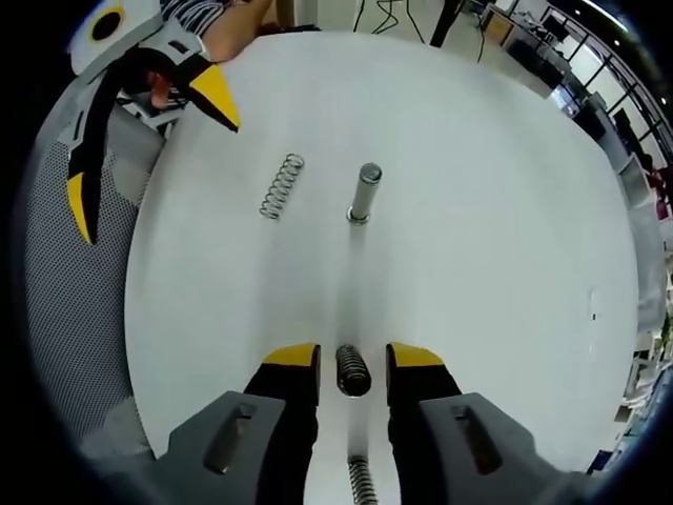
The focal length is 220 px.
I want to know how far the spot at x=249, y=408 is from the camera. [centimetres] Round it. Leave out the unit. 5
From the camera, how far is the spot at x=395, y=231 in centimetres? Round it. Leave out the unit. 16
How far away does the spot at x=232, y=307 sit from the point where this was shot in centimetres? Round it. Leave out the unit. 14
